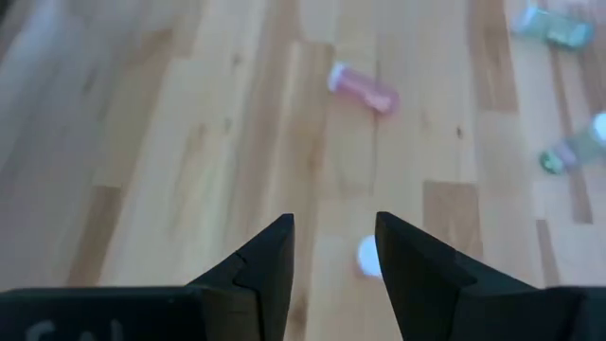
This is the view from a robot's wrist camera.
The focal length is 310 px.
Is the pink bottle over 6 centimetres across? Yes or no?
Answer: no
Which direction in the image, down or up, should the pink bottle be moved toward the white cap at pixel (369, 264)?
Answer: down
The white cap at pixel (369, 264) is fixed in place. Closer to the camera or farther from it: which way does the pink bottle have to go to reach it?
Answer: closer
